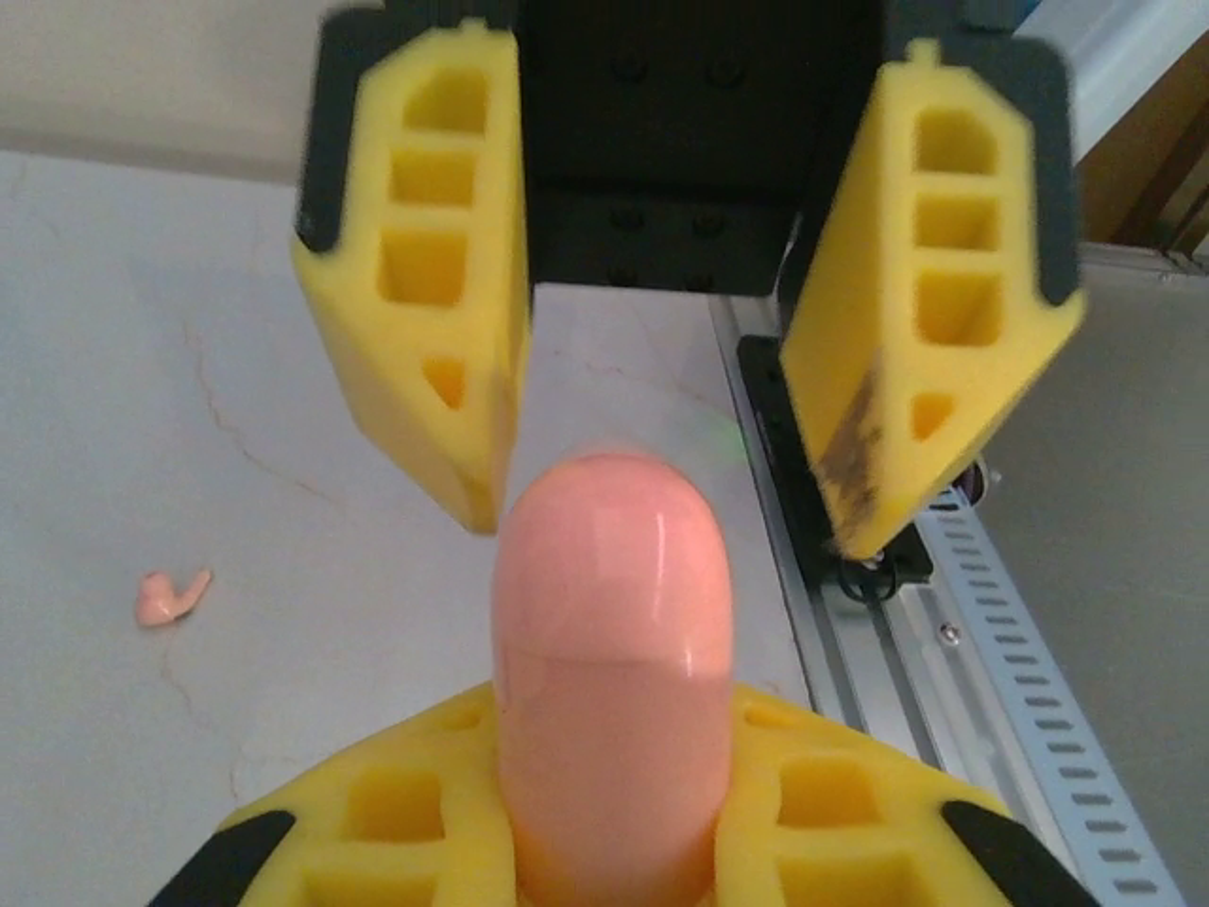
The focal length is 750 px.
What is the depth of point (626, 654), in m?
0.06
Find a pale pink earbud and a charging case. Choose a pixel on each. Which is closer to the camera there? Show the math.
Pale pink earbud: at (172, 598), depth ≈ 30.0 cm
Charging case: at (609, 652), depth ≈ 5.9 cm
Comparison: 5.9 < 30.0
Answer: charging case
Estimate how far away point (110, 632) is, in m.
0.29
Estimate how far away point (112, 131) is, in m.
0.59
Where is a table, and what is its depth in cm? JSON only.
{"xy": [172, 341], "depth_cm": 42.6}
